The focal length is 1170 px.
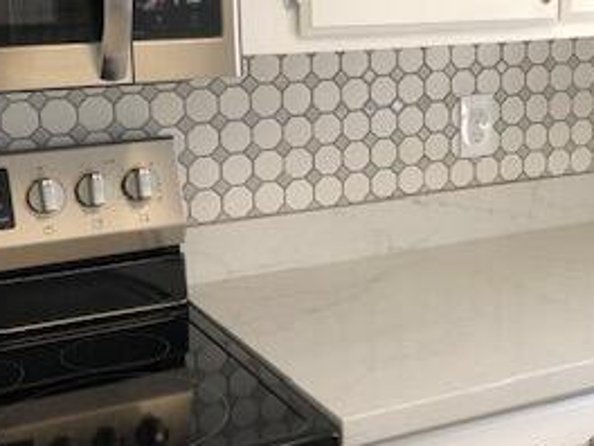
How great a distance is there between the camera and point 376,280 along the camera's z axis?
2.01m

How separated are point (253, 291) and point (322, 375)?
15.5 inches

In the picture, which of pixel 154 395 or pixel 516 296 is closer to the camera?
pixel 154 395

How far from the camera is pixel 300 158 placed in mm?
2047

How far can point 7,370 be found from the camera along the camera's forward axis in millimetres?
1712

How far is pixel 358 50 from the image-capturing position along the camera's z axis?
1.93m

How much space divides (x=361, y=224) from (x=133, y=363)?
0.57m

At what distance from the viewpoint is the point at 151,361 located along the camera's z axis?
1713 mm

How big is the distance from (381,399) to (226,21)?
540mm

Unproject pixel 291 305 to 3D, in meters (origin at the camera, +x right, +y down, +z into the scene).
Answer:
(-0.01, 0.13, 1.89)

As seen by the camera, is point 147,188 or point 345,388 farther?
point 147,188

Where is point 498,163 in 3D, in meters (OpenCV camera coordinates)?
(0.39, -0.12, 2.24)

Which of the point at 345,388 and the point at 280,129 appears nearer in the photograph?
the point at 345,388

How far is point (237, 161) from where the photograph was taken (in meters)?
2.00

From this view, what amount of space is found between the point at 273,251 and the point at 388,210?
0.77 ft

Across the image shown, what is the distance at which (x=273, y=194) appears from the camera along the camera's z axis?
204cm

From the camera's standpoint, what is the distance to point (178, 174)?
6.28 ft

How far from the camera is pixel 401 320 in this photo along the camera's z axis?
181 cm

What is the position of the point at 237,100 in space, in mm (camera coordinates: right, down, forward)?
(-98, -205, 1979)

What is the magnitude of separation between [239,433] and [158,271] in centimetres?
51

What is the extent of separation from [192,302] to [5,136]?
1.27 ft
